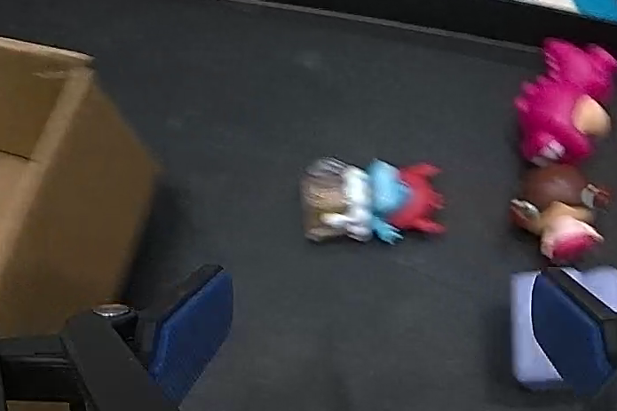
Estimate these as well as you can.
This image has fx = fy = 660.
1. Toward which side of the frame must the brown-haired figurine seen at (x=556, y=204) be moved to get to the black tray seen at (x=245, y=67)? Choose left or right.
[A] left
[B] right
[A] left
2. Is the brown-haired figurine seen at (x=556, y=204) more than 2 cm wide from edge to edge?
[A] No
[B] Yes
[B] Yes
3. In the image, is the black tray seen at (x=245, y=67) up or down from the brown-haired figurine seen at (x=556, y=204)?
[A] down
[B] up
[B] up
